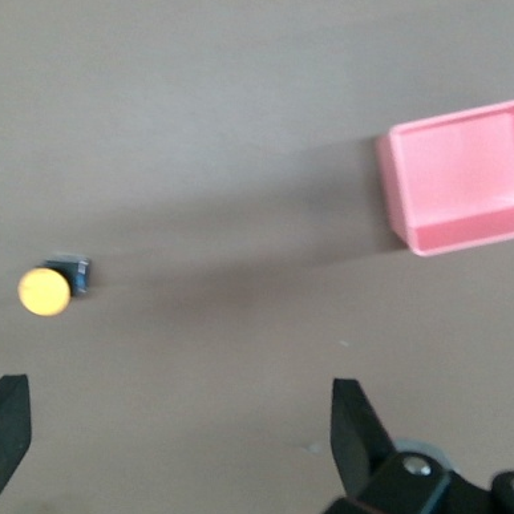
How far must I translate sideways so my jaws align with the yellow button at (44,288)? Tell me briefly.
0.129 m left.

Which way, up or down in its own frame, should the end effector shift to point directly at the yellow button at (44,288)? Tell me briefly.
Shift down.

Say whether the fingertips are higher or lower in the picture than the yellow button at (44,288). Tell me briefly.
In the picture, the fingertips appear lower than the yellow button at (44,288).

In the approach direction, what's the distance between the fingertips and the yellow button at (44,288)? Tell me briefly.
Something like 0.252 m.

